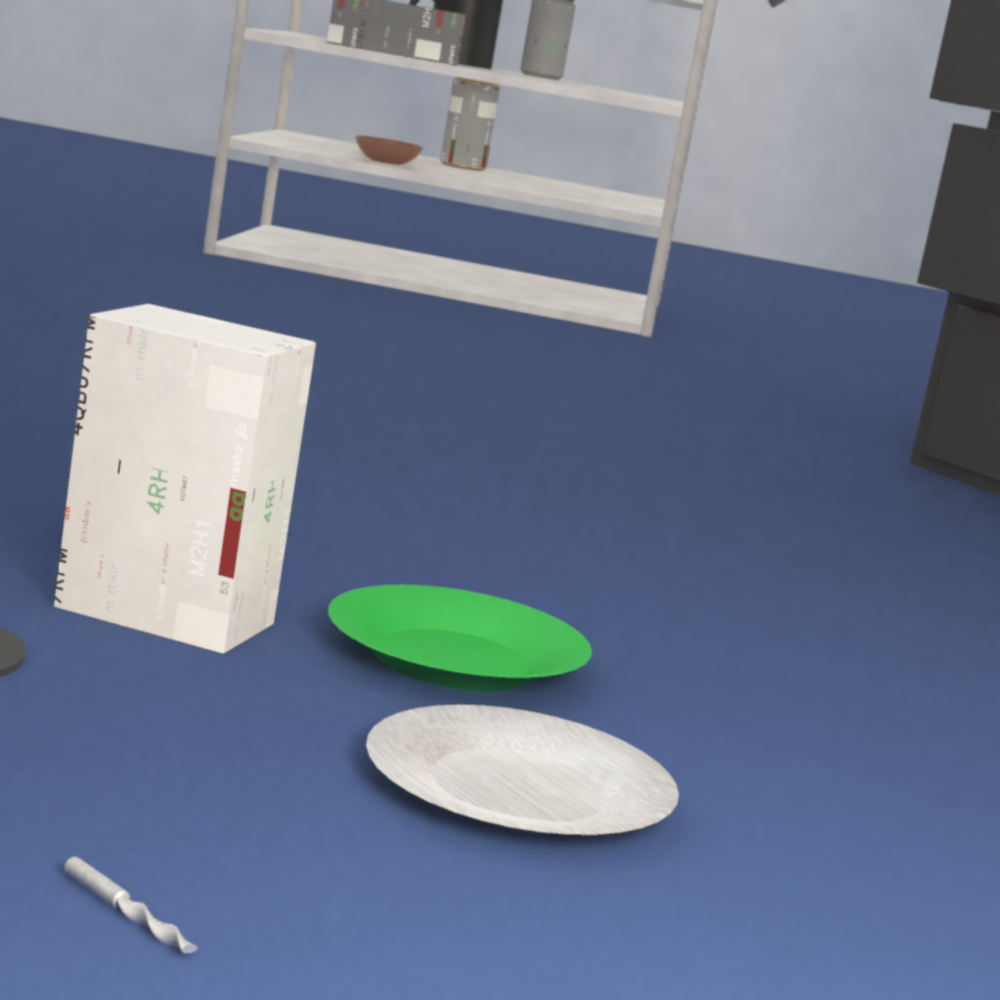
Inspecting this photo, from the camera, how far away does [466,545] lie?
1.327 metres

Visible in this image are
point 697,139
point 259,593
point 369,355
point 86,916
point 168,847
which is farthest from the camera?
point 697,139

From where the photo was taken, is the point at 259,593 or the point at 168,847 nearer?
the point at 168,847

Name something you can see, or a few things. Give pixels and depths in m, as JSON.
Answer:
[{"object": "plate", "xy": [522, 769], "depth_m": 0.932}]

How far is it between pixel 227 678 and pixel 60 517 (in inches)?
11.08

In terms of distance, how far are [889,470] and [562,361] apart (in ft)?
1.460

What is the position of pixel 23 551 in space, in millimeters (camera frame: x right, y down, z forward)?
(-286, 31, 1143)

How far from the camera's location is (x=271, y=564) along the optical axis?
3.495 feet

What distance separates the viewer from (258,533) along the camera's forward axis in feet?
3.399

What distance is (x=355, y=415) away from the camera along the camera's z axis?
168.1cm

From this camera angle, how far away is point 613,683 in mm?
1094

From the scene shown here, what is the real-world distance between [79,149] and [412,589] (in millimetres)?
2599

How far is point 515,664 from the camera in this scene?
42.68 inches

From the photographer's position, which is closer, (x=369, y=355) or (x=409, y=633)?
(x=409, y=633)

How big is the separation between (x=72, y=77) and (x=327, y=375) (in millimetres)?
2266

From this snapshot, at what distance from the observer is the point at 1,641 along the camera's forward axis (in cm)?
97.9

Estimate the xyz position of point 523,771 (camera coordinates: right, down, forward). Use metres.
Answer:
(0.011, 0.132, 0.929)

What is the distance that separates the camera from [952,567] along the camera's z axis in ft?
4.965
